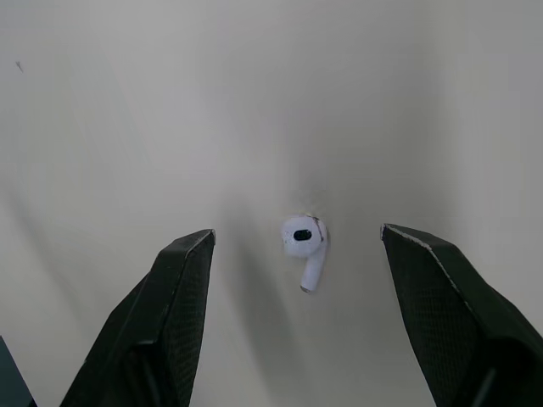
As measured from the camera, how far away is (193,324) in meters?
0.07

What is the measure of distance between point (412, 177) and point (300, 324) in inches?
2.79

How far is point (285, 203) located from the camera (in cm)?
11.9

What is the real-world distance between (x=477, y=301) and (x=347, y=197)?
0.198ft

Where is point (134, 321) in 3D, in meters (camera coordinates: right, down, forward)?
(-0.026, 0.022, 0.061)

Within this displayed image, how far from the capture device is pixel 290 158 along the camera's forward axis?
0.12m

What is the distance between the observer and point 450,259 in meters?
0.07

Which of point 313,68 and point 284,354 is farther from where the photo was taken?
point 284,354

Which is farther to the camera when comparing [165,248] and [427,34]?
[427,34]

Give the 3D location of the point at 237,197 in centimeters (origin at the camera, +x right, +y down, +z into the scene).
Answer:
(-1.3, -0.3, 12.0)

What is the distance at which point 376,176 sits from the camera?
0.11 m

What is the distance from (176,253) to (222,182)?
4.7 centimetres

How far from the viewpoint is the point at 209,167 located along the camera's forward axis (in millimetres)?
117

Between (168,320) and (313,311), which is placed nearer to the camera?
(168,320)

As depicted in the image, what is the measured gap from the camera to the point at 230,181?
0.388 feet

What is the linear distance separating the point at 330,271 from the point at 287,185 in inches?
1.47

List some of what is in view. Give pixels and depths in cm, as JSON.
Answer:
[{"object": "earbud", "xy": [305, 253], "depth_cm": 12.3}]

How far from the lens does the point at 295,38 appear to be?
0.10 metres
